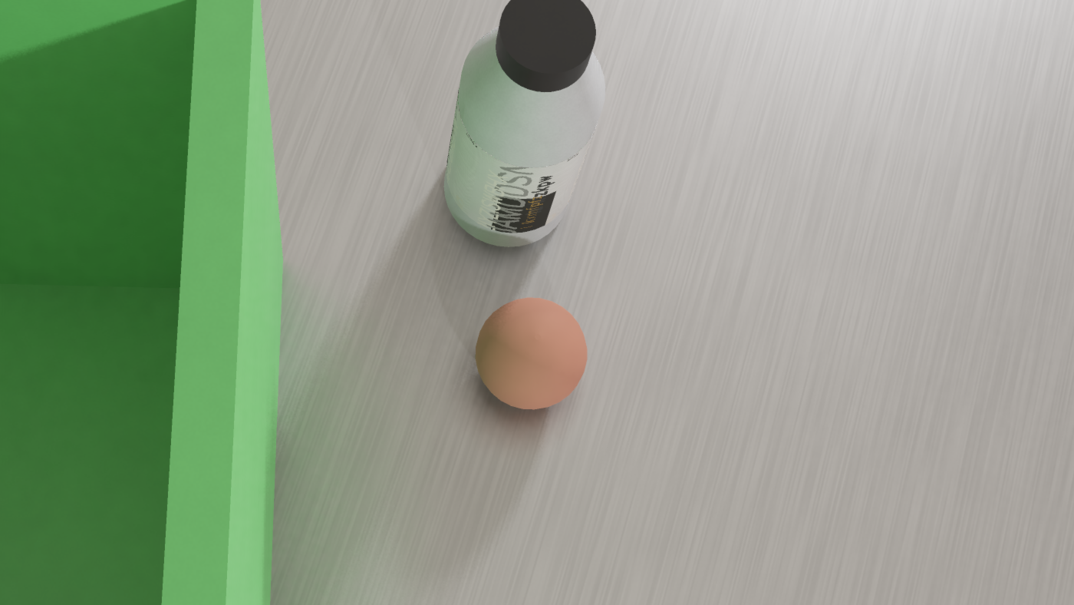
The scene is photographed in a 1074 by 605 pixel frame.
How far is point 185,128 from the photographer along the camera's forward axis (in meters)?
0.463

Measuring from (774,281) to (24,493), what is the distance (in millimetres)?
284

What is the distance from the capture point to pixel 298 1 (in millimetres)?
639

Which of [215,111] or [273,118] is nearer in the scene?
[215,111]

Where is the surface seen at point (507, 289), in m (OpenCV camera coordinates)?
(-0.011, -0.005, 0.611)

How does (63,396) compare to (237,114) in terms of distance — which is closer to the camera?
(237,114)

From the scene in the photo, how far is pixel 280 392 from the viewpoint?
1.931 feet

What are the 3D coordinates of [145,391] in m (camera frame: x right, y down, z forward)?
(-0.139, 0.032, 0.580)

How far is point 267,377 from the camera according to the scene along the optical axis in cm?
50.7

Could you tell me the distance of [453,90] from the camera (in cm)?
63.4

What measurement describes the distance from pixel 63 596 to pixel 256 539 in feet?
0.407

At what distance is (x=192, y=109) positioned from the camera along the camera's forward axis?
15.06 inches

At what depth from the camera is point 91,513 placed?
56.4cm

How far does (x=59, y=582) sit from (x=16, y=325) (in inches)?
3.67

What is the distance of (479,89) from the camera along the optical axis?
527mm

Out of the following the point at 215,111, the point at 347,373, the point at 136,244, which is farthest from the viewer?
the point at 347,373

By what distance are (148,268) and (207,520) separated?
237 millimetres
